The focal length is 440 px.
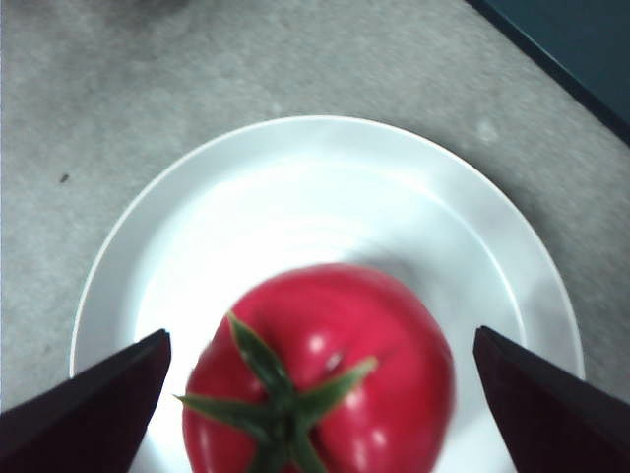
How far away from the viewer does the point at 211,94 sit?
0.201m

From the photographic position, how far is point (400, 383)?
11.3 cm

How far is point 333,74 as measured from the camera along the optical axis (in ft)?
0.636

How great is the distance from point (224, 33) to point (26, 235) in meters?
0.130

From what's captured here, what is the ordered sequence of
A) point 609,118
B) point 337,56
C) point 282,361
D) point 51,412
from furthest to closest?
point 337,56
point 609,118
point 282,361
point 51,412

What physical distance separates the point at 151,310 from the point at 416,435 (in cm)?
12.3

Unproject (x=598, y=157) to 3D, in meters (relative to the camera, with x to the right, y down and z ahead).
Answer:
(0.107, -0.030, 0.173)

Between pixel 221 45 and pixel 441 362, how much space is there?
0.166 metres

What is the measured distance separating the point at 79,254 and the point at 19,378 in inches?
2.38

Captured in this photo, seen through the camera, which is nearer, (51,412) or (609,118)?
(51,412)

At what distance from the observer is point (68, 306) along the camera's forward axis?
0.198 m

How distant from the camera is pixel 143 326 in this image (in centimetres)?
18.6

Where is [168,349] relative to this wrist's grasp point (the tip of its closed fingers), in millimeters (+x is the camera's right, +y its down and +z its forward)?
(-44, 2, 1)

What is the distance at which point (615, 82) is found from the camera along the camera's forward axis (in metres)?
0.171

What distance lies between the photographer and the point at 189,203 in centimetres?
18.7

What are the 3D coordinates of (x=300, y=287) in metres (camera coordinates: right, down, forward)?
(-0.006, 0.015, 0.129)

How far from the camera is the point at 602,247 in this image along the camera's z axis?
0.169 m

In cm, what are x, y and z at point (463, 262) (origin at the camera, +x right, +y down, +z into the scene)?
(5.4, 1.1, 17.0)

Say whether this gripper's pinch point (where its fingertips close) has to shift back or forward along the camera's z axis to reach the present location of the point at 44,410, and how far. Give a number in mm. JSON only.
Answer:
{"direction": "back", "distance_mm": 43}

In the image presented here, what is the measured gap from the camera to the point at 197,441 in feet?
0.382

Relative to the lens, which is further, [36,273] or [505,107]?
[36,273]

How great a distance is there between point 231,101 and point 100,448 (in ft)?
0.492

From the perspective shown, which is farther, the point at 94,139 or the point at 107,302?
the point at 94,139

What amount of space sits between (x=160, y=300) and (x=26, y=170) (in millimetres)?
95

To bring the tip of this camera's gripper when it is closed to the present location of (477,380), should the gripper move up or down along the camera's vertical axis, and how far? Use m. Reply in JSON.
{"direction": "down", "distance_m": 0.024}

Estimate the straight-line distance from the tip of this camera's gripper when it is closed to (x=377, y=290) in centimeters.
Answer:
2.1

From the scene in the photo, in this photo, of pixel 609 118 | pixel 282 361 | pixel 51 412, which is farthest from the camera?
pixel 609 118
